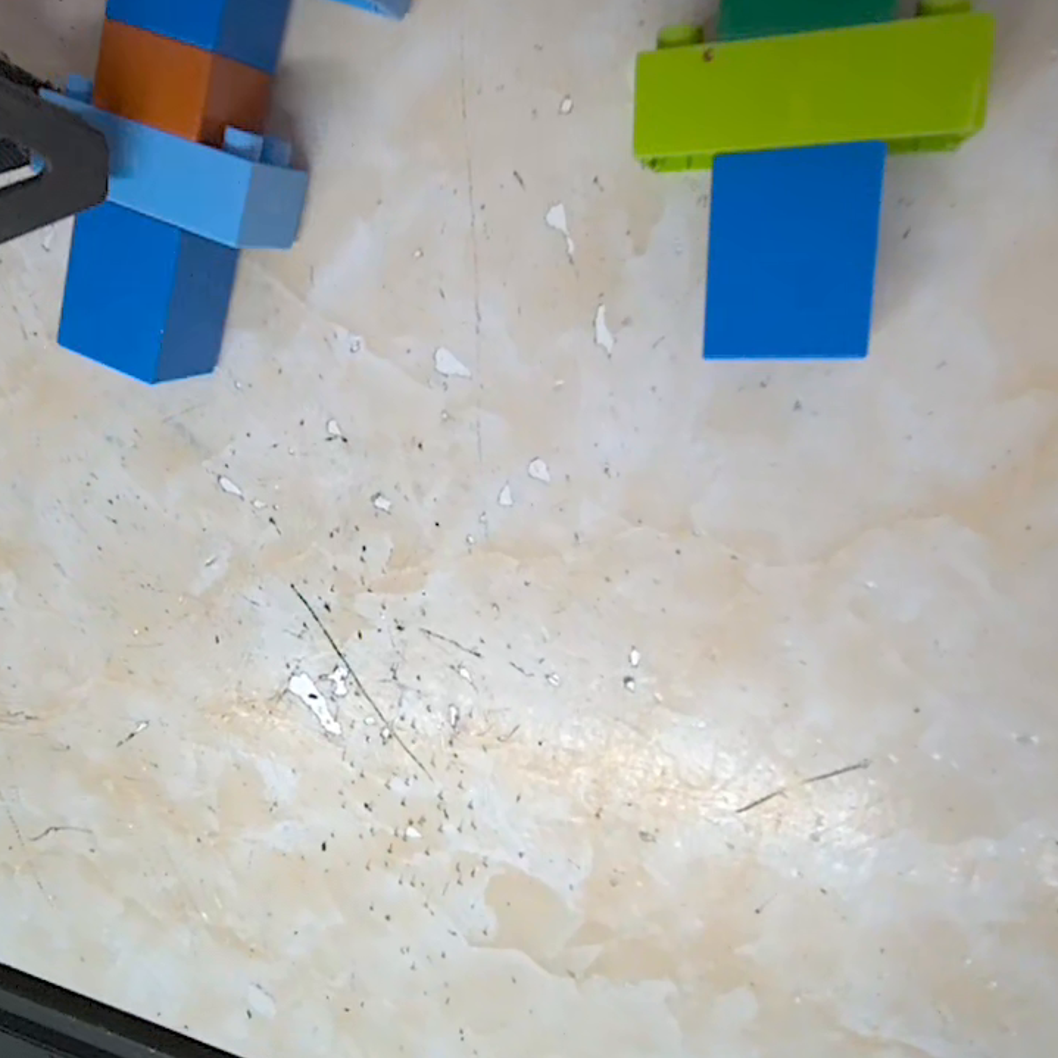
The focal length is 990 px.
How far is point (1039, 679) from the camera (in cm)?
22.9
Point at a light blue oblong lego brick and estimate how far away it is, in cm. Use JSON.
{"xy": [221, 193], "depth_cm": 24.2}
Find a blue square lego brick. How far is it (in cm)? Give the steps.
Location: (799, 199)
Edges: (710, 245), (876, 255)
Apparent size = sqrt((876 - 710)^2 + (255 - 245)^2) = 166 px
Actual size: about 3.2 cm
Depth = focal length * actual size / apparent size = 990 * 3.2 / 166 = 19.1 cm
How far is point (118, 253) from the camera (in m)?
0.26
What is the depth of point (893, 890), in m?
0.25
